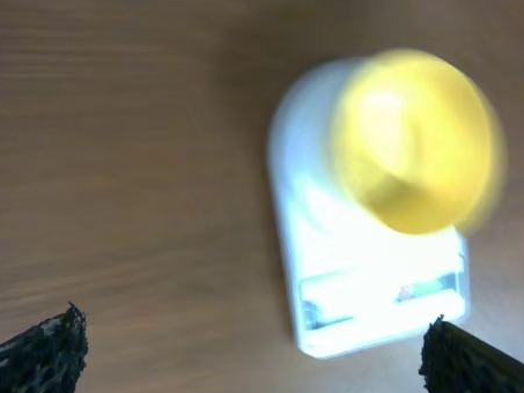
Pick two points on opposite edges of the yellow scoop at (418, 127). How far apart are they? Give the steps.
True size ≈ 11.8 cm
Edge pixels: (418, 51), (418, 234)
Size in pixels = 234 − 51 = 183 px
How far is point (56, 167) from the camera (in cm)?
26.1
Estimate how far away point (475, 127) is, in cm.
26.0
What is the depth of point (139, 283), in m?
0.271
